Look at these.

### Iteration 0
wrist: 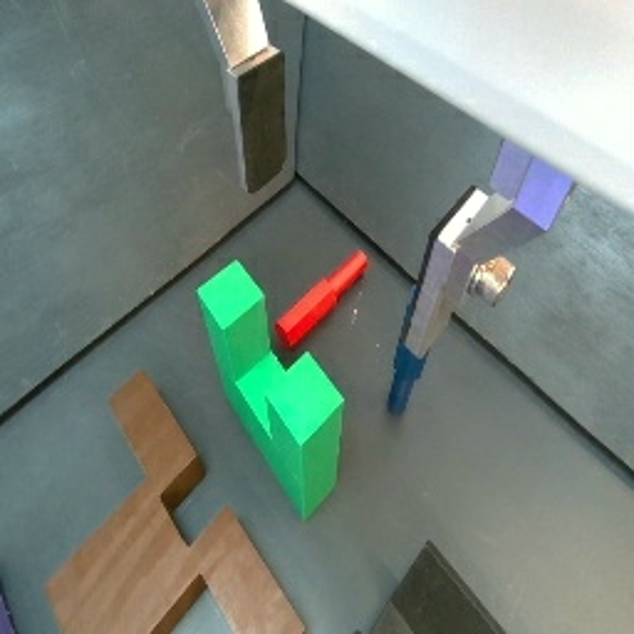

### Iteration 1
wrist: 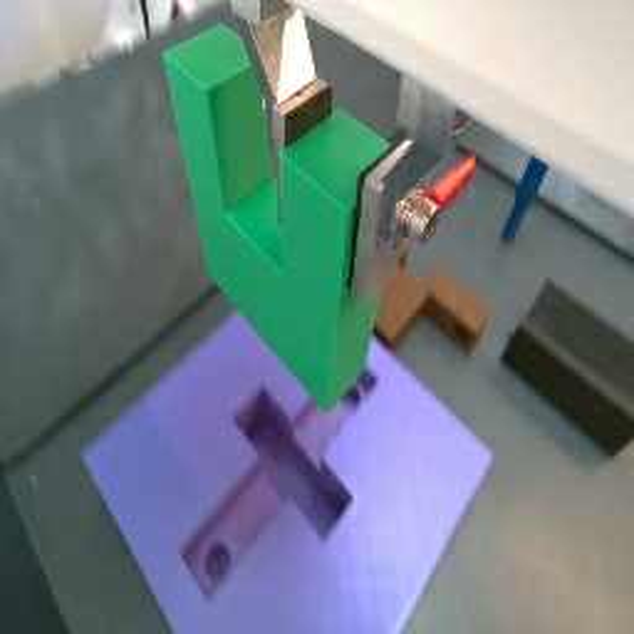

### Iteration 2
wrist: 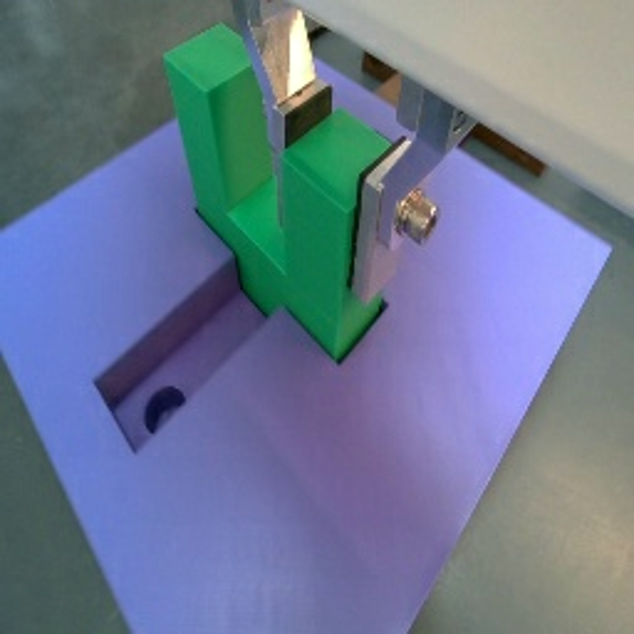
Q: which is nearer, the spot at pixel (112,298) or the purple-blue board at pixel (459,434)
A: The purple-blue board at pixel (459,434).
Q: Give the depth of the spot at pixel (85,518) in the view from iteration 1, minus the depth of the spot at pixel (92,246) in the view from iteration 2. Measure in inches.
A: 5.2in.
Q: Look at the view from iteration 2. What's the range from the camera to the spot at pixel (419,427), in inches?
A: 5.8in.
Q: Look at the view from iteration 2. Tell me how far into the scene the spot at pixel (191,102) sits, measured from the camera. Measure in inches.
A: 6.3in.
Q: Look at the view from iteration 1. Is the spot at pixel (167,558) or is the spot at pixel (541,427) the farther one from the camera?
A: The spot at pixel (541,427).
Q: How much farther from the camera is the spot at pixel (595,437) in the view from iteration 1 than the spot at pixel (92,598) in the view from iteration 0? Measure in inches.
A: 5.8in.
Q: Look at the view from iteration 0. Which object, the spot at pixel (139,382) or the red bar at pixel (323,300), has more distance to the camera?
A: The red bar at pixel (323,300).
